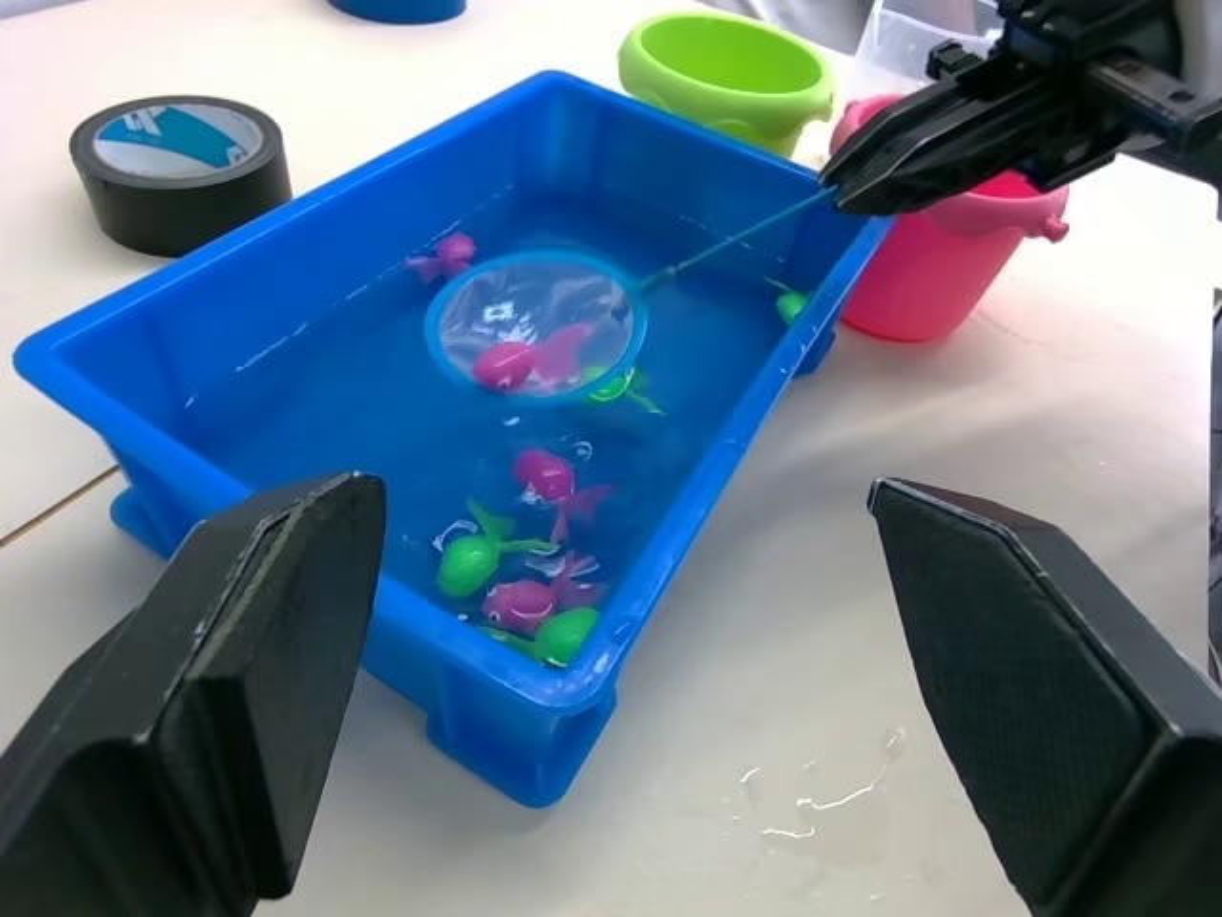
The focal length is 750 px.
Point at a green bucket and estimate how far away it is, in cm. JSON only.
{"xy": [736, 71], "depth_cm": 44.9}
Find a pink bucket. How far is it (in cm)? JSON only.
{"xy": [944, 253], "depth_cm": 35.7}
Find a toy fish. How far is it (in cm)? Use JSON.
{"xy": [472, 554], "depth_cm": 25.5}
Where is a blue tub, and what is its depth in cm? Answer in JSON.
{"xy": [260, 363], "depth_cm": 28.6}
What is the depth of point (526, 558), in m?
0.264
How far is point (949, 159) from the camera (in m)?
0.226
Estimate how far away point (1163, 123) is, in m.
0.199
